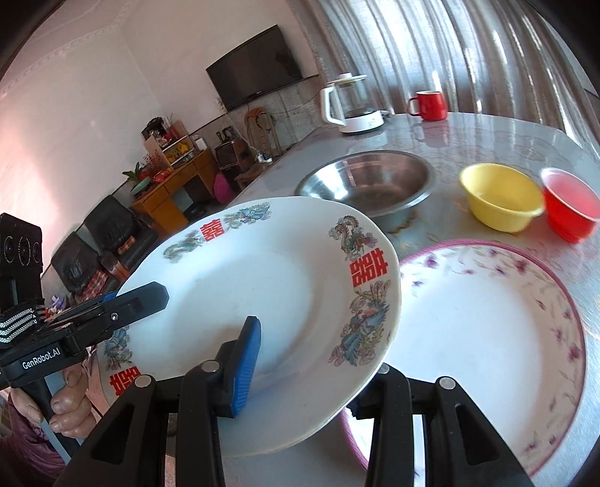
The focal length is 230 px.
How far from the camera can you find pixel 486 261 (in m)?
0.140

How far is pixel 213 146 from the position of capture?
251.2 centimetres

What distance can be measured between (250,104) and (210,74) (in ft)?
1.995

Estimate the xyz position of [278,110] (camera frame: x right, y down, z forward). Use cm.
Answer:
(-15.2, -144.7, 184.6)

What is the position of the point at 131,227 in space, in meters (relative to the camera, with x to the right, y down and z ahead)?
(-1.823, -0.385, 2.094)

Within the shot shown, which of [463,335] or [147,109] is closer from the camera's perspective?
[463,335]

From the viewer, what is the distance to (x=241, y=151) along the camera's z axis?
2.251 m

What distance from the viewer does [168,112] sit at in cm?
230.2

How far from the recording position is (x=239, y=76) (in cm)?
165.2

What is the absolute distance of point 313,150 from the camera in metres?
0.565

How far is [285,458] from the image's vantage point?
0.407 ft

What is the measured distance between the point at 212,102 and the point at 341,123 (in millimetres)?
2296

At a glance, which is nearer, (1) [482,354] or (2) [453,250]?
(1) [482,354]

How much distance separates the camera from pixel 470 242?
15.0cm

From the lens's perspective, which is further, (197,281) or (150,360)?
(197,281)

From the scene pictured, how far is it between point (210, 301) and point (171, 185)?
8.778ft

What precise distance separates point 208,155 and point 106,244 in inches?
64.36
